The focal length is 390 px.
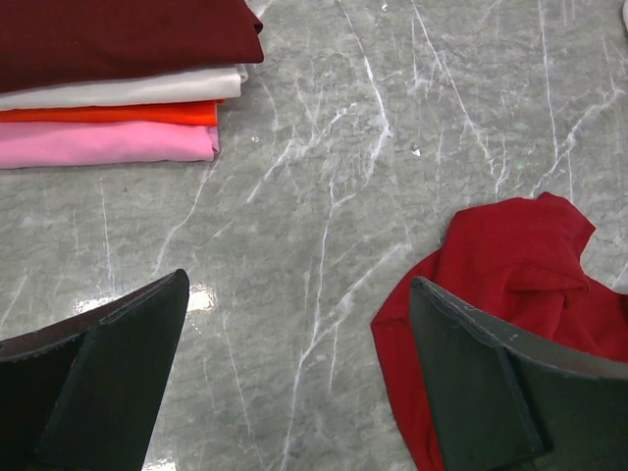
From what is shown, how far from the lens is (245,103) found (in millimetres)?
385

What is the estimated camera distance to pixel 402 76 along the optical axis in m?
0.448

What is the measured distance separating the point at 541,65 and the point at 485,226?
0.309 m

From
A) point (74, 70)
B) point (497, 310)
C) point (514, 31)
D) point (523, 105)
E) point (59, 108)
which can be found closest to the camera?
point (74, 70)

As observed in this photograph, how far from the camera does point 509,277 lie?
0.334 metres

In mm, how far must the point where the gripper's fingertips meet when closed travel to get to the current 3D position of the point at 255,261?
201

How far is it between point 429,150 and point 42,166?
1.225 feet

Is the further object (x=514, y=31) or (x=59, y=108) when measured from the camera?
(x=514, y=31)

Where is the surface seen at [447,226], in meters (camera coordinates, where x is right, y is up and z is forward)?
(0.144, 0.013, 0.408)

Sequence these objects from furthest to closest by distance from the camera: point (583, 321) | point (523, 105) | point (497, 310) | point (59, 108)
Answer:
1. point (523, 105)
2. point (583, 321)
3. point (497, 310)
4. point (59, 108)

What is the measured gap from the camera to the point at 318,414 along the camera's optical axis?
325 mm

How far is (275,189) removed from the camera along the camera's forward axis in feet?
1.210

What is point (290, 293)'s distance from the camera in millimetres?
346

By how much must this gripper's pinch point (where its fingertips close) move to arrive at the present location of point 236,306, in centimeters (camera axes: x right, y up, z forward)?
(-5.9, -4.1, 18.2)

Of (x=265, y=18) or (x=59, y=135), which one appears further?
(x=265, y=18)

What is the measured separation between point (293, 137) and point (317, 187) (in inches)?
2.26

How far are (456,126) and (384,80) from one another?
0.329ft

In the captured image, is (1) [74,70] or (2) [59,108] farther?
(2) [59,108]

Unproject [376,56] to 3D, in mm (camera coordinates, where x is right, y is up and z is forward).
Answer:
(74, 212, 445)

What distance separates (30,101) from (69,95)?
25 mm

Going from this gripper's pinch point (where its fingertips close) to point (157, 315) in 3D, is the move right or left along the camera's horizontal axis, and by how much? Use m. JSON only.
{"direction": "left", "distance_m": 0.043}

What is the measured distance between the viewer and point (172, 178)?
34.6cm

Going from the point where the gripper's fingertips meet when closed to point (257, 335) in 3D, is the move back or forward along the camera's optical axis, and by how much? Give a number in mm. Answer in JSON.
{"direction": "forward", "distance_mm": 180}

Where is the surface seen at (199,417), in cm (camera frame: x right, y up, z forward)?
(-8.9, -14.2, 30.1)

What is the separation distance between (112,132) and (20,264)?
4.95 inches

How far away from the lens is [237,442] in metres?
0.304

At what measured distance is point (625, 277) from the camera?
1.488 feet
